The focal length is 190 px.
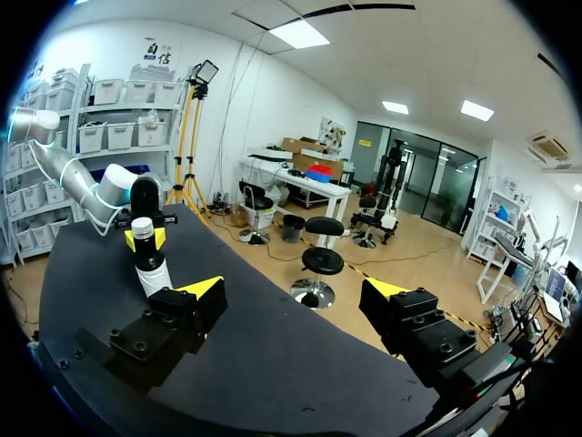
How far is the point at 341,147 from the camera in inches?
186.34

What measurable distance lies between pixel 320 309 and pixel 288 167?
167.6 cm

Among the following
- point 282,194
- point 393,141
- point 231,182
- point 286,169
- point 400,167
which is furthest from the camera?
point 393,141

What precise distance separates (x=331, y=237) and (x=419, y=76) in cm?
258.5

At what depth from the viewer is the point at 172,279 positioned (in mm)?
388

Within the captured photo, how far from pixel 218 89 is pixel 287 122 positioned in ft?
4.691

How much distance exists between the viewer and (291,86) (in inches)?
111.03

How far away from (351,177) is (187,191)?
134.32 inches

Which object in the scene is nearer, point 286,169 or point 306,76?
point 286,169

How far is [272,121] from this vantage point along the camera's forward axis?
2.875 meters

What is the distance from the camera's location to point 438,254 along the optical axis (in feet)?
8.106

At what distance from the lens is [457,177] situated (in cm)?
343.6

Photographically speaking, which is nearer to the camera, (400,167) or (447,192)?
(400,167)

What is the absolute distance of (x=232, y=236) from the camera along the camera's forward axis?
6.892ft

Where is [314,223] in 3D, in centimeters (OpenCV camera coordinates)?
(13.5, 4.9, 142.7)

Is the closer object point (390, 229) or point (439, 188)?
point (390, 229)

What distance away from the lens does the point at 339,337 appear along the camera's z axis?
33.4 centimetres

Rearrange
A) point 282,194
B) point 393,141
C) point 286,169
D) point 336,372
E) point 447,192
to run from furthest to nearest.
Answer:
point 393,141 > point 447,192 > point 282,194 > point 286,169 > point 336,372

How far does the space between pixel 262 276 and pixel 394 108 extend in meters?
4.390

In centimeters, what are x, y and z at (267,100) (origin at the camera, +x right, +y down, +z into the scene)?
(-44.8, -184.1, 262.2)

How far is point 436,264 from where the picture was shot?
2167 mm

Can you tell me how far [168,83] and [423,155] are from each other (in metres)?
5.258

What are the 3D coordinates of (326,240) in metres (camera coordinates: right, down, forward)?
(0.341, 0.272, 2.158)
